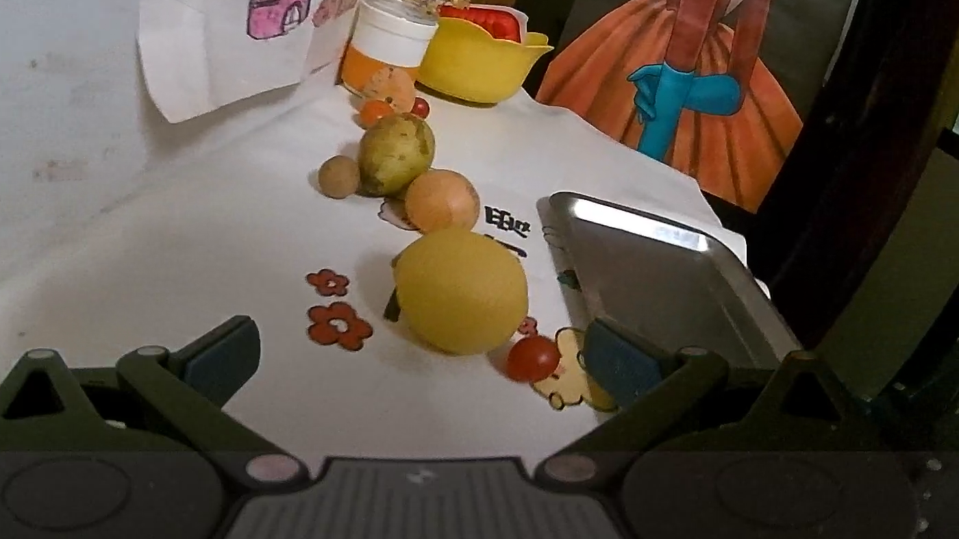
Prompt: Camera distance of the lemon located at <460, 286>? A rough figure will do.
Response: I'd estimate 22 cm.

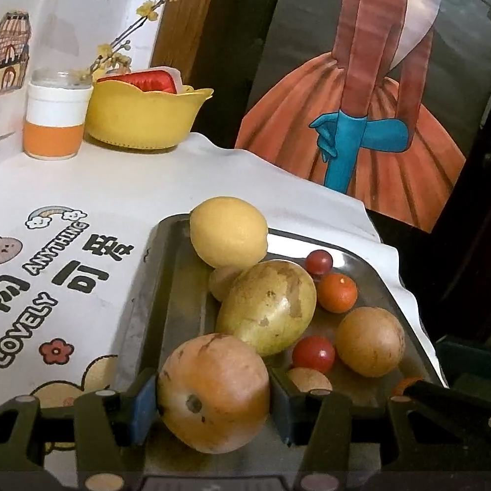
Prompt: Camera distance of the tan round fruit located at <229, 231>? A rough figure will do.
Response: I'd estimate 26 cm.

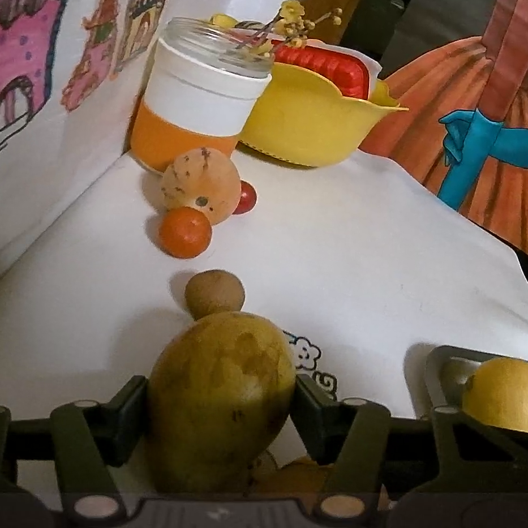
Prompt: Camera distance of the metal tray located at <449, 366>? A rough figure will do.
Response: I'd estimate 24 cm.

